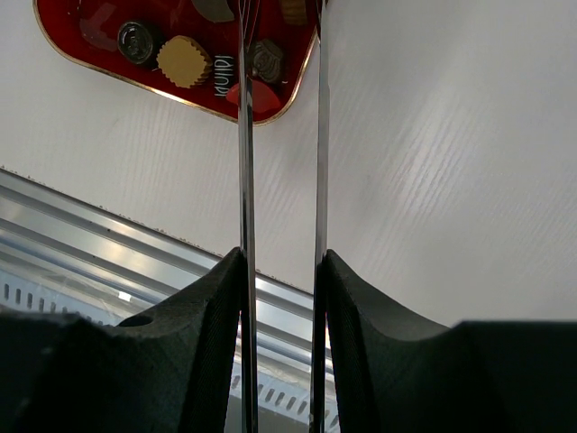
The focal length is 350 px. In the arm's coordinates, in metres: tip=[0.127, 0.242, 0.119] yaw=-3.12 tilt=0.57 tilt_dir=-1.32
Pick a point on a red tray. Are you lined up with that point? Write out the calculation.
Red tray: pixel (60, 18)
Spot straight below the gripper: (307, 194)
Error right in the picture ≈ -0.156 m
Error up in the picture ≈ 0.111 m
Picture right, in the arm's axes = (cos(yaw), sin(yaw)) = (cos(-3.12), sin(-3.12)) = (-1.000, -0.022)
Picture up, in the arm's axes = (-sin(yaw), cos(yaw)) = (0.022, -1.000)
Move = error right × picture right + error up × picture up = -0.156 × (-1.000, -0.022) + 0.111 × (0.022, -1.000) = (0.158, -0.108) m
New position = tip + move = (0.127, 0.242) + (0.158, -0.108) = (0.285, 0.134) m
Distance to move = √(0.158² + (-0.108)²) = 0.191 m
Lined up (within 0.02 m)? 0.191 ≥ 0.02, so no
